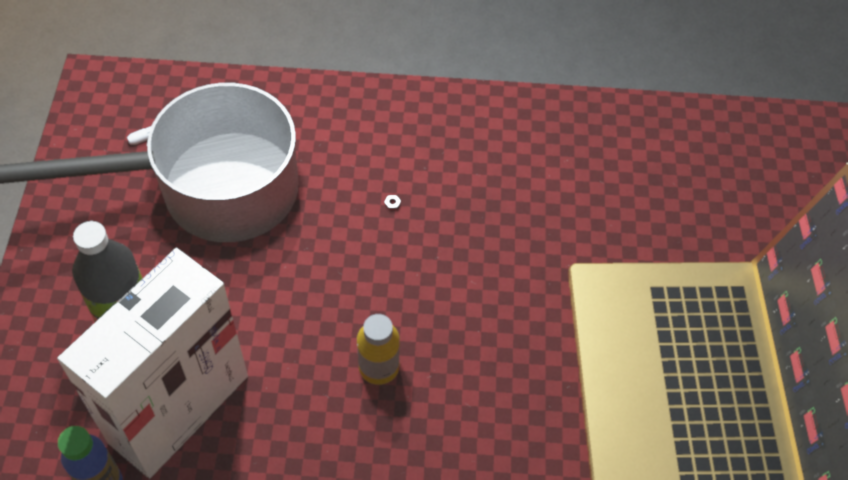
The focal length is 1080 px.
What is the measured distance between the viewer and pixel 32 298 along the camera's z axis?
4.080 feet

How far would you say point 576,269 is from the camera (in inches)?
49.96

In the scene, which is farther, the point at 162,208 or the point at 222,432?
the point at 162,208

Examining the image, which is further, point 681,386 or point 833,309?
point 681,386

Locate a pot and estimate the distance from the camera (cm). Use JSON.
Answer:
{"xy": [205, 161], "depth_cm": 134.9}

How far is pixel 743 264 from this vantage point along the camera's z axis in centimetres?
127.9

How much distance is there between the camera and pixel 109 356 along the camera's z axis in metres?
0.978

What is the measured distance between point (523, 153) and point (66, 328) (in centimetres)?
59.3

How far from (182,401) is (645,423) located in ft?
1.616

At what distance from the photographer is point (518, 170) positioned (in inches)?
53.50

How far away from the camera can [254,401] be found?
1.182m

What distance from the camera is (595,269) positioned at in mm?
1270

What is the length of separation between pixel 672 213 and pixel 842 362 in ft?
1.022

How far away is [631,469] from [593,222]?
1.051 feet

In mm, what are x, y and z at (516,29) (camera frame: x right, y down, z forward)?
(234, -533, 2724)

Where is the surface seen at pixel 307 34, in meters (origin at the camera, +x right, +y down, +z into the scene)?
(-0.292, -0.515, 2.697)

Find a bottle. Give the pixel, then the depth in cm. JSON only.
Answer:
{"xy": [86, 456], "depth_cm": 103.8}

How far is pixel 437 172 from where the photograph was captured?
135.4 centimetres

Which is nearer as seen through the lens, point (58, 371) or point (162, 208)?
point (58, 371)
